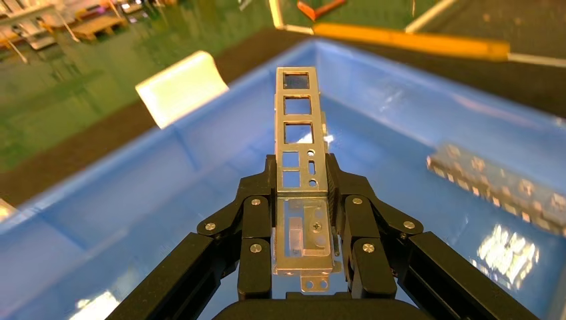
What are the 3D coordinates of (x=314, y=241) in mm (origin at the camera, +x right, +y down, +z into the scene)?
(14, 36, 134)

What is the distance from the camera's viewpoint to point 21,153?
2439mm

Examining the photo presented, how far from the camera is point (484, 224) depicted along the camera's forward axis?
9.57 inches

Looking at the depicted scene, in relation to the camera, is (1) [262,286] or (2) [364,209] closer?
(1) [262,286]

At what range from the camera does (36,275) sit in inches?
9.70

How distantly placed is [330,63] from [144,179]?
245 millimetres

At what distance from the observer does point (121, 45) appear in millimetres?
3465

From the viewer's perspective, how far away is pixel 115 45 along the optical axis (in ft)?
11.390

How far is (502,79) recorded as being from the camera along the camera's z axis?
40.3 cm

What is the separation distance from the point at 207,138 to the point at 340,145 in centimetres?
14.1

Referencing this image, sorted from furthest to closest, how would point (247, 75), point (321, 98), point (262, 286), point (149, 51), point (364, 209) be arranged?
point (149, 51) > point (247, 75) > point (321, 98) > point (364, 209) > point (262, 286)

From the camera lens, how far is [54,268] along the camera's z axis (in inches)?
9.95

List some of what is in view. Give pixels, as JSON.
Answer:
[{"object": "strip", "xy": [298, 133]}]

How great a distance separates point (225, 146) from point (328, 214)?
0.648 feet

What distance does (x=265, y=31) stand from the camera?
0.675 metres

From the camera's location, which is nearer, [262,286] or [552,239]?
[262,286]

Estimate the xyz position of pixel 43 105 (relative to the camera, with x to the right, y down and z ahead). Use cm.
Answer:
(-237.3, -57.2, 283.7)
